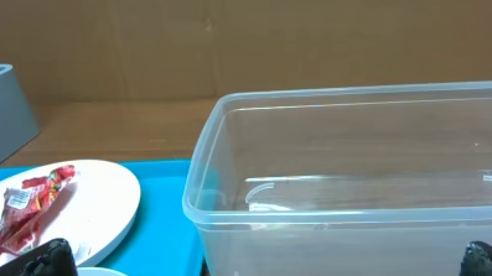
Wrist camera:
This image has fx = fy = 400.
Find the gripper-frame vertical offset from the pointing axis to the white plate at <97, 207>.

Down by 18.2 centimetres

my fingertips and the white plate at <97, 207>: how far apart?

Around 35.8 centimetres

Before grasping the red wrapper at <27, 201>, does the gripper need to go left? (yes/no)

Yes

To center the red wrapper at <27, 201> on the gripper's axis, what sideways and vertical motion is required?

Left by 23.8 centimetres / down by 17.2 centimetres

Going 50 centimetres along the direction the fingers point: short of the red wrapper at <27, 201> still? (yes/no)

No

